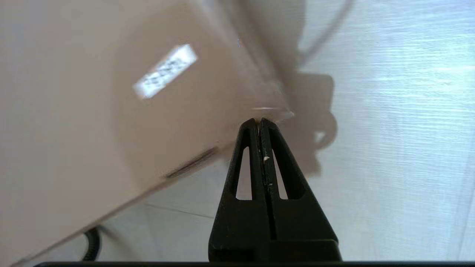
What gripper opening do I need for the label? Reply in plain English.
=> Measured across, the label comes to 2.1 cm.
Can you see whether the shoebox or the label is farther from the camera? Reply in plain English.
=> Measured from the camera, the farther of the shoebox and the label is the shoebox.
